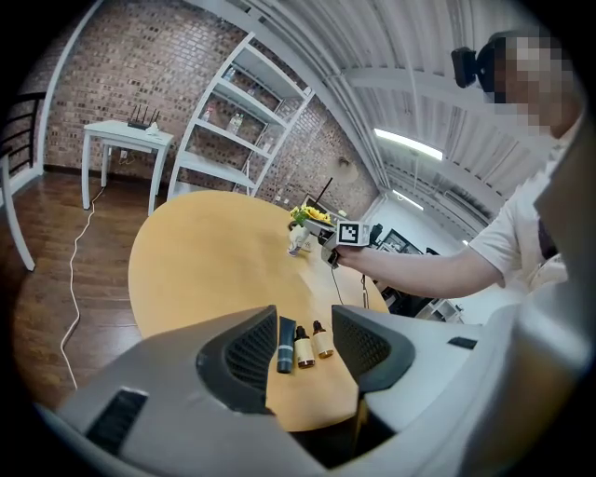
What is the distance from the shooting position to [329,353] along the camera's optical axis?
0.225 m

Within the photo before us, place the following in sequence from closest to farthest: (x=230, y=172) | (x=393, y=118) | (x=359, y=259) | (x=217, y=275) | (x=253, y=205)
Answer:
(x=217, y=275)
(x=359, y=259)
(x=253, y=205)
(x=230, y=172)
(x=393, y=118)

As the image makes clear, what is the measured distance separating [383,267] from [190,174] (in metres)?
2.378

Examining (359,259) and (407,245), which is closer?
(359,259)

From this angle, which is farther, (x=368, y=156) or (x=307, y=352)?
(x=368, y=156)

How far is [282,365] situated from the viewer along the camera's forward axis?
0.175 metres

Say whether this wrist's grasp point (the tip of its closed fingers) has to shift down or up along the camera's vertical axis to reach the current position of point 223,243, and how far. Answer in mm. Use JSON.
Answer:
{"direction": "up", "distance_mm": 31}

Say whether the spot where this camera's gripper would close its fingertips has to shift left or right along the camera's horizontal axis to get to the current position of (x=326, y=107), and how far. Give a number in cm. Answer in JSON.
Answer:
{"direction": "right", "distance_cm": 46.5}

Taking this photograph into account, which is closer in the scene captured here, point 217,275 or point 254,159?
point 217,275

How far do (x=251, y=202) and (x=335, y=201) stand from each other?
12.701 feet

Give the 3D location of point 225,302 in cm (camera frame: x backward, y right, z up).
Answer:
(-23.8, -14.7, -13.0)

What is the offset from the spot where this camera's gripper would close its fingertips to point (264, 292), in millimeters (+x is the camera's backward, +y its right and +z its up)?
(-204, -97, -81)

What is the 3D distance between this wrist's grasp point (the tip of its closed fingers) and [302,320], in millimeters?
242

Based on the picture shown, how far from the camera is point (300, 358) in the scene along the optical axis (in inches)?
7.91

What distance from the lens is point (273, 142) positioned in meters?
2.040

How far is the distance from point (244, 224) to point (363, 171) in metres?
4.720

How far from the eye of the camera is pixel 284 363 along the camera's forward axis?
0.178 m

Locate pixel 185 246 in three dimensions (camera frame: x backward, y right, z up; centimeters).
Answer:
(-27.8, -27.5, -2.6)

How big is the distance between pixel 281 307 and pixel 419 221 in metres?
5.960

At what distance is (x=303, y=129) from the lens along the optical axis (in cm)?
218.4

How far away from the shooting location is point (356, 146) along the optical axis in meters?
3.135

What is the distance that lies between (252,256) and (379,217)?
6.159m

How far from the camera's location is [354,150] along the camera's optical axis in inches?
129.22

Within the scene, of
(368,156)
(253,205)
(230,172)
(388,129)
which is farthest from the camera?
(368,156)

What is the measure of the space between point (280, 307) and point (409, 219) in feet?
19.640

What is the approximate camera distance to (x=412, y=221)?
4.468 metres

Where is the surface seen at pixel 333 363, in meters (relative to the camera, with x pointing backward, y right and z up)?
(-0.233, 0.069, -0.274)
